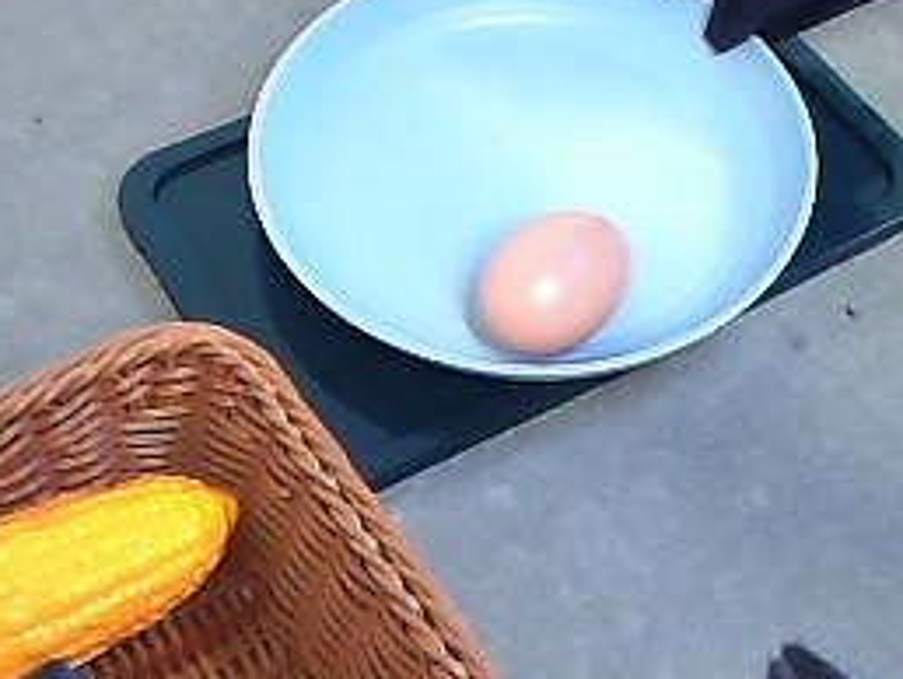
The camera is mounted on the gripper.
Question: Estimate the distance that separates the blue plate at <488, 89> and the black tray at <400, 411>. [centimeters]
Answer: approx 15.4 centimeters

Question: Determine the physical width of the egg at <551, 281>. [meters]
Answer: It's about 0.060 meters across.

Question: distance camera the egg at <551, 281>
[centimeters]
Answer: Close to 53.1 centimeters.

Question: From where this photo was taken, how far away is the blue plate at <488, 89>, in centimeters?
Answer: I'd say 62.2 centimeters.

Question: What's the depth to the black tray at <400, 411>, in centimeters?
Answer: Roughly 53.1 centimeters.

